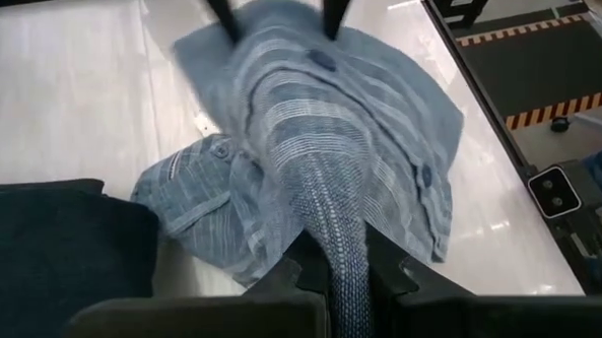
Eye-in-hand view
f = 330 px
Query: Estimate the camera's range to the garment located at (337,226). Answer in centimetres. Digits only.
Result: 8
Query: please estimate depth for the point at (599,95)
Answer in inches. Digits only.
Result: 57
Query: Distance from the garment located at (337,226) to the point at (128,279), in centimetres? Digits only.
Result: 21
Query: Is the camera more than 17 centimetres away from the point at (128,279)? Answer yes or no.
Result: Yes
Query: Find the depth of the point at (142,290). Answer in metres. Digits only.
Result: 0.24
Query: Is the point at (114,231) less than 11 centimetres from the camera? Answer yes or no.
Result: No
